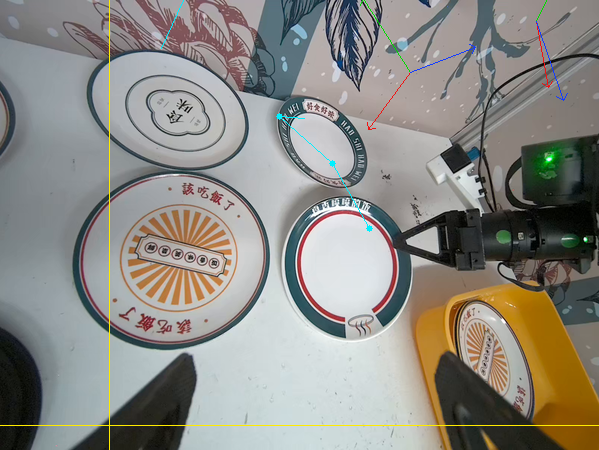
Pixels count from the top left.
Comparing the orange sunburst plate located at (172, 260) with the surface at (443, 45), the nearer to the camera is the orange sunburst plate located at (172, 260).
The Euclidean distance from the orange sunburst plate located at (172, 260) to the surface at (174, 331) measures 7cm.
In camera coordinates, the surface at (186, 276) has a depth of 28cm.
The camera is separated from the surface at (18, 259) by 23cm.
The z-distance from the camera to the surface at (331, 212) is 37cm.
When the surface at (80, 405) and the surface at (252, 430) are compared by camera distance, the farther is the surface at (252, 430).
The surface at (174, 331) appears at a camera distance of 25cm.
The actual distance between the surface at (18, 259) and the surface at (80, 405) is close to 13cm.
